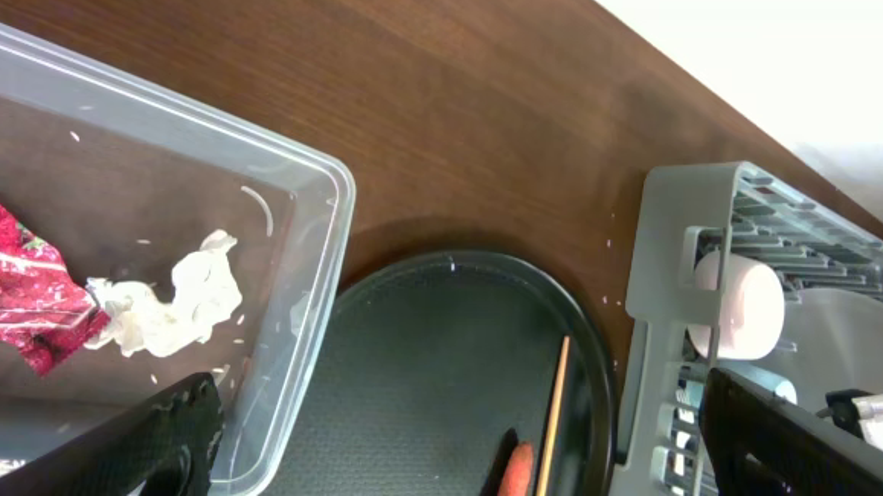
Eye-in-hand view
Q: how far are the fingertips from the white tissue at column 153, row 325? 27 cm
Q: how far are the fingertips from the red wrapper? 29 cm
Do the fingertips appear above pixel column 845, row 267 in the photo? no
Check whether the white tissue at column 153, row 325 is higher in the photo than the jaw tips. yes
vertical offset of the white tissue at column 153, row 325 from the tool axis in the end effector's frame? down by 11 cm
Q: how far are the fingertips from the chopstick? 41 cm
